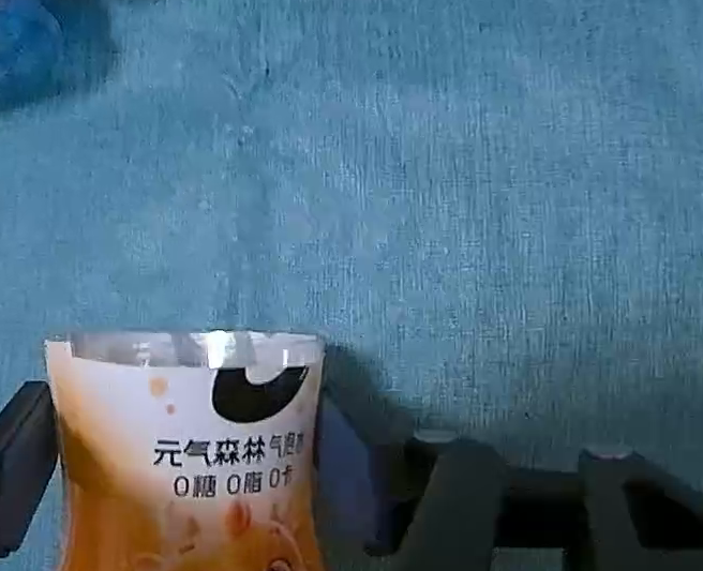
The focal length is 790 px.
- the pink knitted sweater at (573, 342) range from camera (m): Not in frame.
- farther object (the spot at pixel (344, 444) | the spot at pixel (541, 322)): spot at pixel (541, 322)
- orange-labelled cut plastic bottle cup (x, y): (190, 485)
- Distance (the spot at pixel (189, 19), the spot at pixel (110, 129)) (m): 0.037
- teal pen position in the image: Not in view.
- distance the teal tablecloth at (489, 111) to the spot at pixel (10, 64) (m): 0.124
